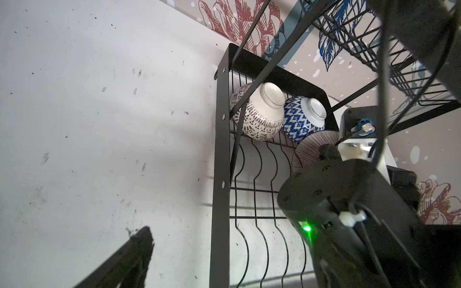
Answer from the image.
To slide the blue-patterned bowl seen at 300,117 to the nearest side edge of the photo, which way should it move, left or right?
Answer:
Right
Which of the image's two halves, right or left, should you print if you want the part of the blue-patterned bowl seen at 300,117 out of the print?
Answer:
Left
